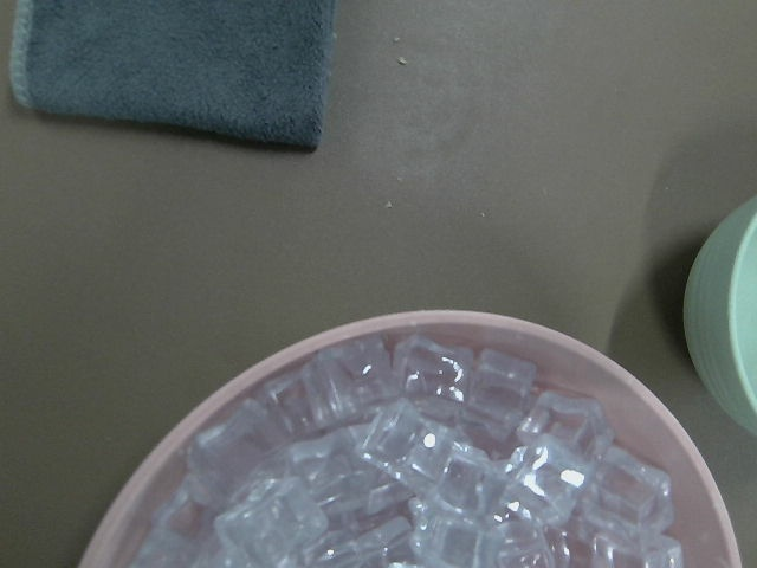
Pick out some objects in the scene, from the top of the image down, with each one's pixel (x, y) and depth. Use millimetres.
- gray cloth: [246, 69]; 233 mm
- light green bowl: [720, 298]; 232 mm
- clear ice cube: [424, 367]; 186 mm
- clear ice cube: [351, 378]; 178 mm
- clear ice cube: [500, 383]; 192 mm
- clear ice cube: [291, 400]; 176 mm
- clear ice cube: [580, 423]; 190 mm
- clear ice cube: [414, 449]; 184 mm
- clear ice cube: [221, 457]; 170 mm
- clear ice cube: [550, 479]; 189 mm
- clear ice cube: [470, 483]; 188 mm
- clear ice cube: [628, 497]; 186 mm
- clear ice cube: [278, 517]; 172 mm
- pink bowl: [703, 527]; 177 mm
- clear ice cube: [441, 540]; 186 mm
- clear ice cube: [570, 544]; 194 mm

